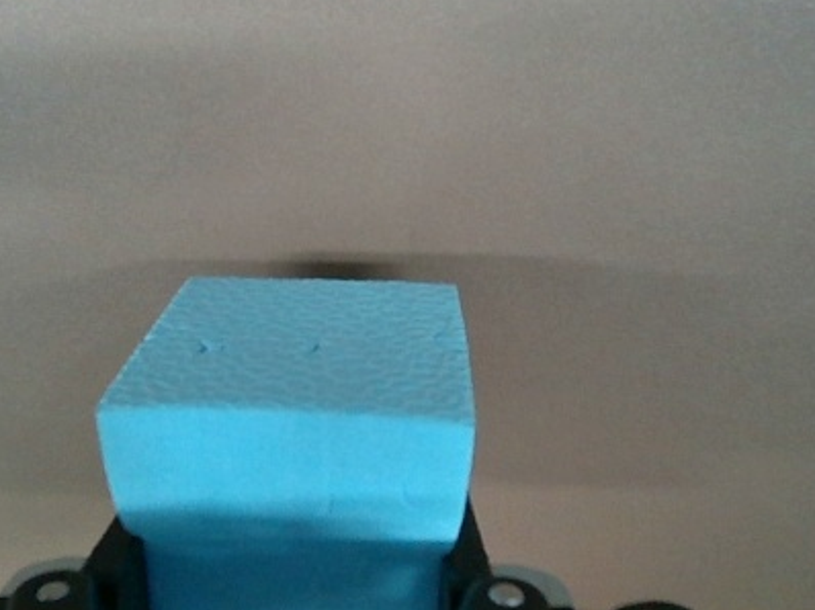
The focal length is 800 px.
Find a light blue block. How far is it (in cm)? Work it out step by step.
Location: (287, 424)
Endpoints: (112, 491), (464, 505)
Span in pixels = sqrt((464 - 112)^2 + (505 - 491)^2) = 352 px
Actual span: about 5.6 cm
Depth = focal length * actual span / span in pixels = 800 * 5.6 / 352 = 12.7 cm
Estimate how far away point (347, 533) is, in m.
0.125
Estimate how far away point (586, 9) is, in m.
0.177
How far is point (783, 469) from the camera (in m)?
0.214
